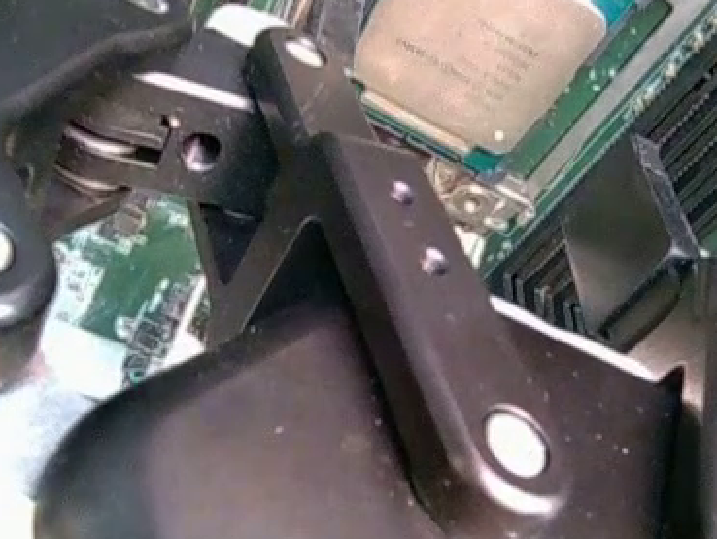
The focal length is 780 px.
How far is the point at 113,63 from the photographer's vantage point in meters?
0.09

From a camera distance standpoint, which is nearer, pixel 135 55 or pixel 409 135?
pixel 135 55

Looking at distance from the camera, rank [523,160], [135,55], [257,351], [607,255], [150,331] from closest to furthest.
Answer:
[257,351] < [135,55] < [607,255] < [523,160] < [150,331]

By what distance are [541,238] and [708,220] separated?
0.04 meters

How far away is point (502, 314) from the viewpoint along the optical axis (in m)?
0.08

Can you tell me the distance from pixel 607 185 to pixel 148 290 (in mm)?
144

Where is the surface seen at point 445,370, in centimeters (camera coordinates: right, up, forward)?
(0.7, -0.8, 6.3)

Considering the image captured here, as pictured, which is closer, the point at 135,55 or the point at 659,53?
the point at 135,55

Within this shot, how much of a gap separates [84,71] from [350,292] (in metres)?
0.04

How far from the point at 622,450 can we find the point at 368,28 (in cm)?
11.4

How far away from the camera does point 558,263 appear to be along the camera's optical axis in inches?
8.08

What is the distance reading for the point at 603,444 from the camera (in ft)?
0.24

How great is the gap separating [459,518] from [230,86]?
0.06 m

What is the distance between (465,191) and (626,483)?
0.411 feet

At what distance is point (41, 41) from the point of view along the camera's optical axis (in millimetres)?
80

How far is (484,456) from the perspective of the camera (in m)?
0.06

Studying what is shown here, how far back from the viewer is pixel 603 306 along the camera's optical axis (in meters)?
0.12

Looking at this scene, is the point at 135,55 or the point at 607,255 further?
the point at 607,255

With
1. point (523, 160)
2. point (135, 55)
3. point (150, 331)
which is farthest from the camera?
point (150, 331)

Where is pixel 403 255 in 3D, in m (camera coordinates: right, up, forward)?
(0.004, 0.001, 0.072)

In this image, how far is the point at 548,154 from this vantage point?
7.35 inches

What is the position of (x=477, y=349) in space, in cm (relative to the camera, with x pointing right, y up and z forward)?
(1.0, -0.7, 6.6)

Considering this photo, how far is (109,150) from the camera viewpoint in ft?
0.31
